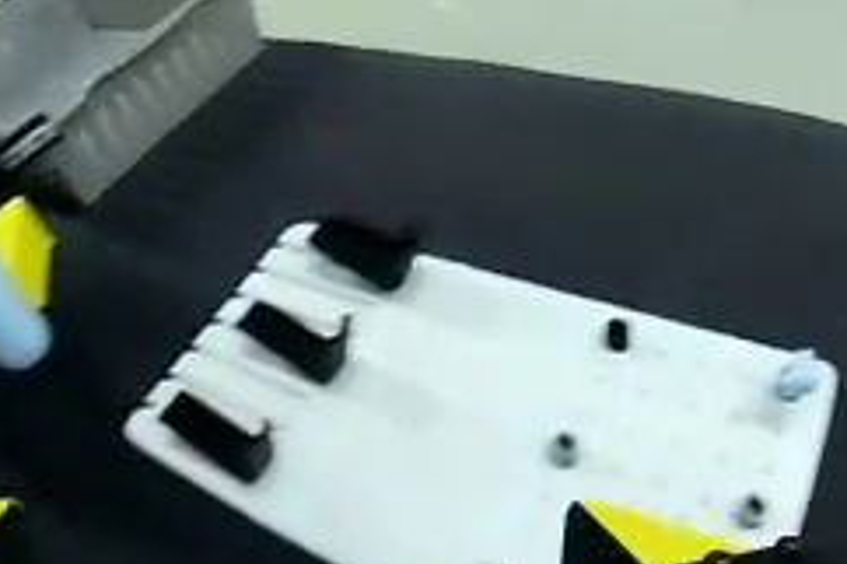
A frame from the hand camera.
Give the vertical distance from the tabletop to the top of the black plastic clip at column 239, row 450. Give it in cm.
2.9
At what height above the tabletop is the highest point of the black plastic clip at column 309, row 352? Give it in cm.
3.0
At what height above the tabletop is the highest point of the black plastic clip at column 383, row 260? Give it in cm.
3.1
